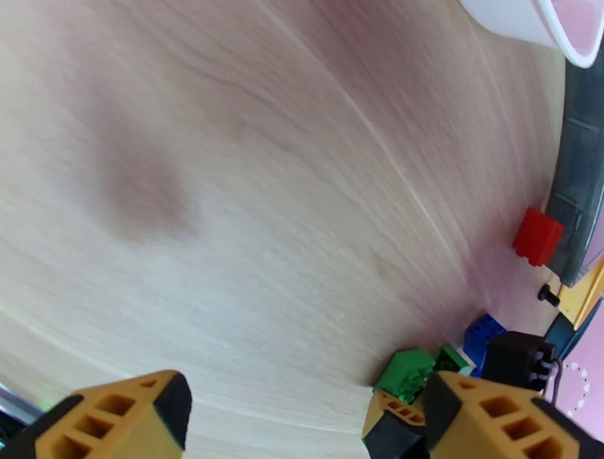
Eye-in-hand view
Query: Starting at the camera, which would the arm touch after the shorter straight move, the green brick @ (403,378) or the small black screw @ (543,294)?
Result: the green brick
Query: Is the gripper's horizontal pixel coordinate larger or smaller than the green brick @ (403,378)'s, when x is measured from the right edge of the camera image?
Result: larger
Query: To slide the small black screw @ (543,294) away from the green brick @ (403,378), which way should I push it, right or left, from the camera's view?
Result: right
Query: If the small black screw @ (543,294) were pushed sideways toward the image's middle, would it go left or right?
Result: left
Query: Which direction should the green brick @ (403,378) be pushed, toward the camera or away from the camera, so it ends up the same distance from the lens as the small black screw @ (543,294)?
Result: away from the camera
